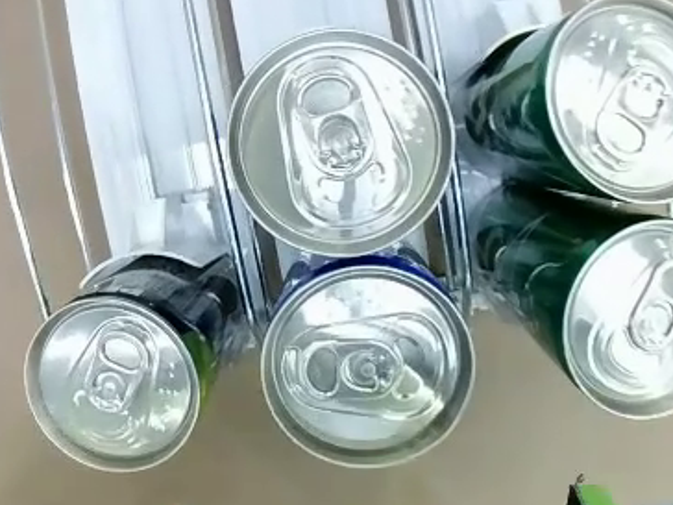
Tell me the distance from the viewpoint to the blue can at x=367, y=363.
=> about 15.9 centimeters
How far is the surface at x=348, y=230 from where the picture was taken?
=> about 15.2 centimeters
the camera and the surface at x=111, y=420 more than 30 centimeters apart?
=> no
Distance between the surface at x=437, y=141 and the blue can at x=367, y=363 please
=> about 5.5 centimeters
